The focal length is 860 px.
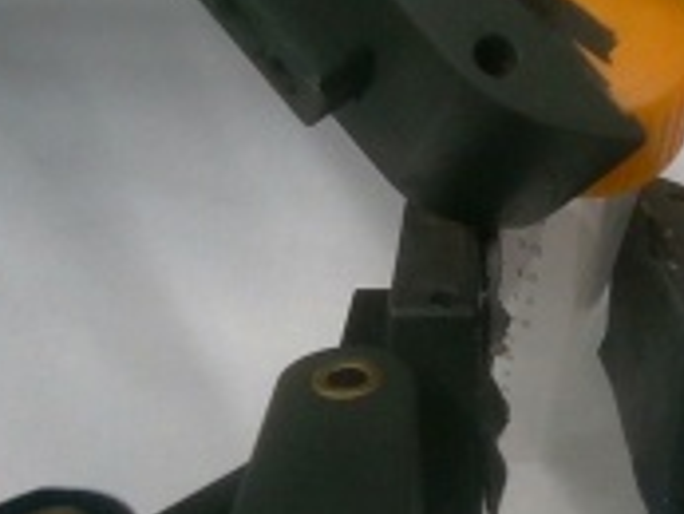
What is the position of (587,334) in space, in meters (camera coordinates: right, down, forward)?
(0.032, 0.010, 0.109)

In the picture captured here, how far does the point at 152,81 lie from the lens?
28.3 cm

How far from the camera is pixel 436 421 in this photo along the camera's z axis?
0.079 meters

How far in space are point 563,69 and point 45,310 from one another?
0.630 ft

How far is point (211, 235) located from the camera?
25.0 cm

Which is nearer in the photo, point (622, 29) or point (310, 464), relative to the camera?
point (310, 464)

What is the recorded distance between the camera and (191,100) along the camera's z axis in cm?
27.7

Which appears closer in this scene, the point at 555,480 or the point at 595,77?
the point at 595,77

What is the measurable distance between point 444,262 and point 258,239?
0.162m

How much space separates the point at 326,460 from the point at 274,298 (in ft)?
0.572

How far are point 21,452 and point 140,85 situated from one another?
11.8 centimetres

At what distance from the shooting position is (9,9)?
30.9cm

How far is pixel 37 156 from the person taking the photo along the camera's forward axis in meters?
0.274

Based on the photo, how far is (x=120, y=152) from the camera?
0.270m

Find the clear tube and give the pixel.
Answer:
(559,262)

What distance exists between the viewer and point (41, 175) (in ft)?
0.888

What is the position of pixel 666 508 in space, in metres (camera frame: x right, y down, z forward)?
(0.031, 0.024, 0.080)
